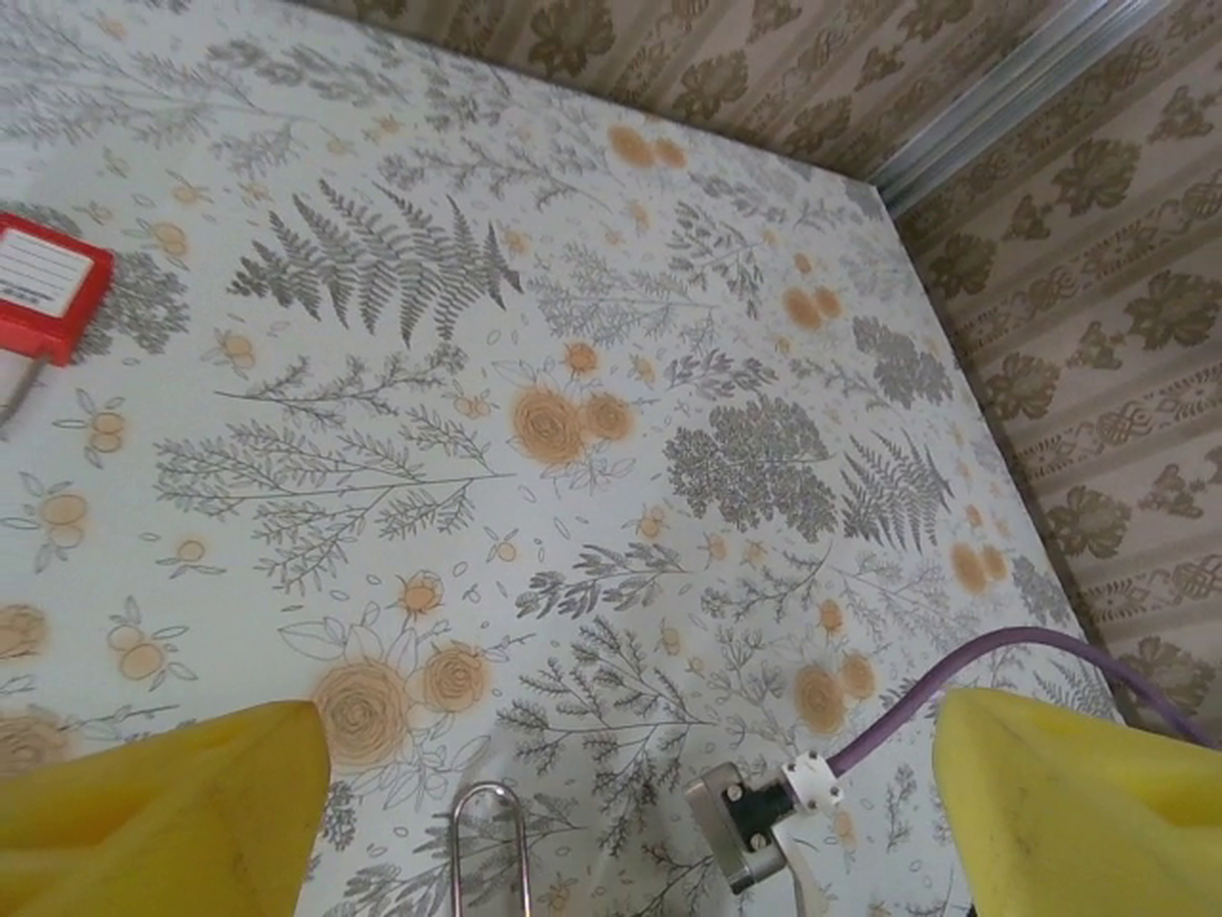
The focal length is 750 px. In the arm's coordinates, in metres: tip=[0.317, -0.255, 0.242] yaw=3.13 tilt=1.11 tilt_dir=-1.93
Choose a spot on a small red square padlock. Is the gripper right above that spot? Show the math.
Small red square padlock: pixel (52, 276)
Where the gripper would land: (267, 845)
Gap right in the picture ≈ -0.121 m
Gap up in the picture ≈ 0.183 m
Picture right, in the arm's axes = (cos(yaw), sin(yaw)) = (cos(3.13), sin(3.13)) = (-1.000, 0.012)
Picture up, in the arm's axes = (-sin(yaw), cos(yaw)) = (-0.012, -1.000)
Move = gap right * picture right + gap up * picture up = -0.121 * (-1.000, 0.012) + 0.183 * (-0.012, -1.000) = (0.119, -0.184) m
New position = tip + move = (0.317, -0.255) + (0.119, -0.184) = (0.436, -0.439) m
Distance to move = sqrt(0.119^2 + (-0.184)^2) = 0.219 m
Lined up (within 0.02 m)? 0.219 >= 0.02, so no
